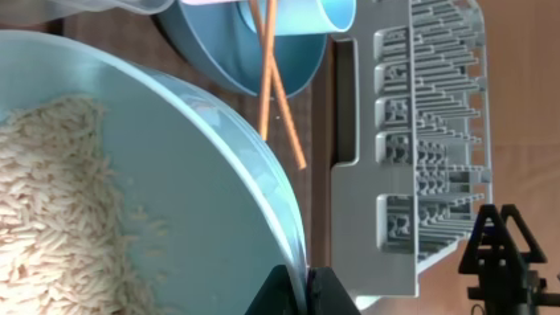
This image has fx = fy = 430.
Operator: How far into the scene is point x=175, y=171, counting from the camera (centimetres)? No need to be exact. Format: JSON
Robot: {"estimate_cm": 12}
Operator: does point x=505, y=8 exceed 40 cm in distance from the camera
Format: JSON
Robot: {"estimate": true}
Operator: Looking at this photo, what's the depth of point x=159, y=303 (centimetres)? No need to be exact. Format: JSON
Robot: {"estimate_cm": 14}
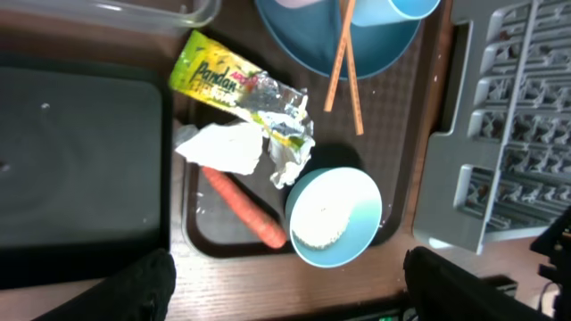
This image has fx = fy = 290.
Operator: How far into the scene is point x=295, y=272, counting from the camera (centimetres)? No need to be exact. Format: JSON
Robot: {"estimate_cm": 38}
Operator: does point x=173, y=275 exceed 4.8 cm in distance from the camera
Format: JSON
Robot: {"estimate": true}
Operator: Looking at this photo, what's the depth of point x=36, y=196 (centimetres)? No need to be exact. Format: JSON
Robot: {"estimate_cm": 26}
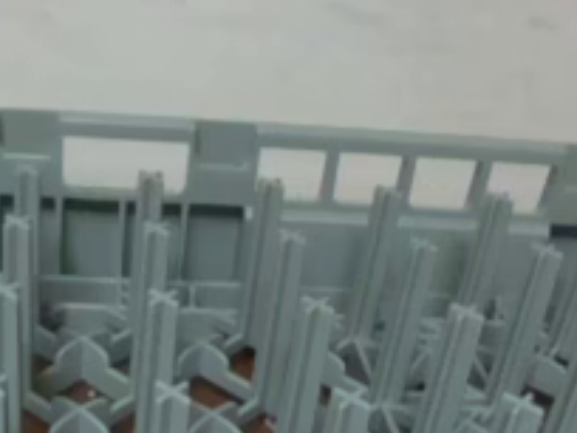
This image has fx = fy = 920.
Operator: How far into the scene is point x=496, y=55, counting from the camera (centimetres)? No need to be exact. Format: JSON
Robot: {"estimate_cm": 60}
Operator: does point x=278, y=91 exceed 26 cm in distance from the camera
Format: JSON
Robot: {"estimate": true}
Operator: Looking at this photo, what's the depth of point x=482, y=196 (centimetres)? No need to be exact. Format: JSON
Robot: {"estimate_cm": 46}
